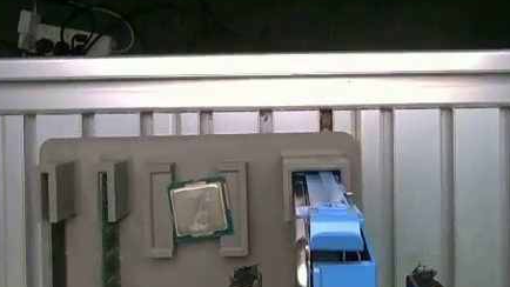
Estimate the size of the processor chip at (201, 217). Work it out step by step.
True size ≈ 3.7 cm
Edge pixels: (196, 180), (204, 238)
Apparent size = √((204 − 196)² + (238 − 180)²) = 59 px
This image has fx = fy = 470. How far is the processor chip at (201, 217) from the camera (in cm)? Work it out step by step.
Depth = focal length × true size / apparent size = 470 × 3.7 / 59 = 29.5 cm
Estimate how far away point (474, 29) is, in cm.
112.0
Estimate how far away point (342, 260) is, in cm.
15.2
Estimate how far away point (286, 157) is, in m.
0.292
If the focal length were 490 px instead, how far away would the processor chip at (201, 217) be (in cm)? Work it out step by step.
Depth = focal length × true size / apparent size = 490 × 3.7 / 59 = 30.7 cm
